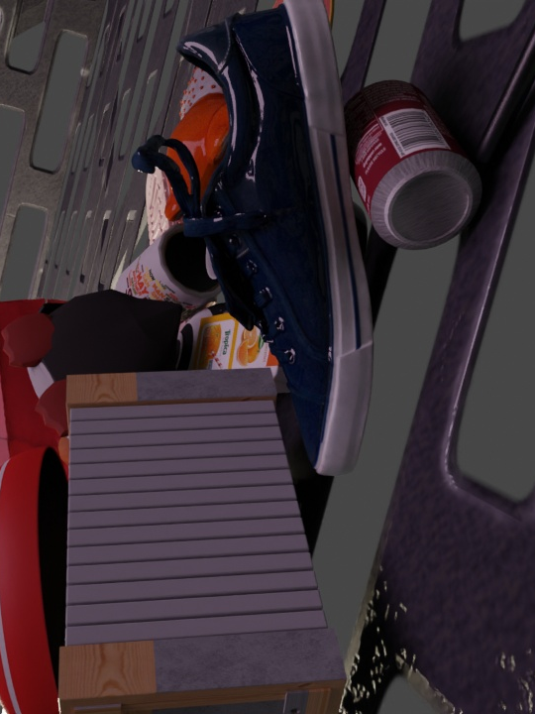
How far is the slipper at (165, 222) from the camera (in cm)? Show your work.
Edges: (145, 178), (206, 306)
Actual size parallel to the image plane ~ 15.2 cm
Apparent size = sqrt((206 - 145)**2 + (306 - 178)**2) = 142 px
Focal length ~ 910 px
Distance from the camera = focal length * actual size / apparent size = 910 * 15.2 / 142 = 97.4 cm
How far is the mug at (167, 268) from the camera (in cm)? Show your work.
Edges: (117, 291), (182, 226)
Actual size parallel to the image plane ~ 8.7 cm
Apparent size = sqrt((182 - 117)**2 + (291 - 226)**2) = 92 px
Distance from the camera = focal length * actual size / apparent size = 910 * 8.7 / 92 = 86.1 cm
